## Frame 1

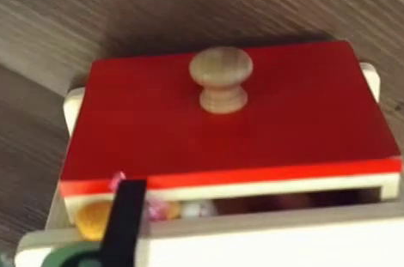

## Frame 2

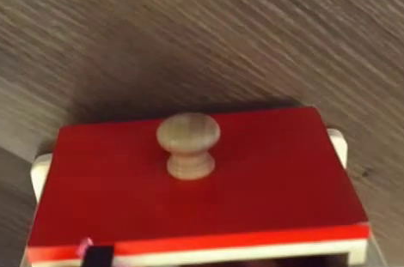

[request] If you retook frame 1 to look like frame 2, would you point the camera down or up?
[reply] up
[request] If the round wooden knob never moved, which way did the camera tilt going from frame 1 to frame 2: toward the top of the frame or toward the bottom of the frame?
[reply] toward the top of the frame
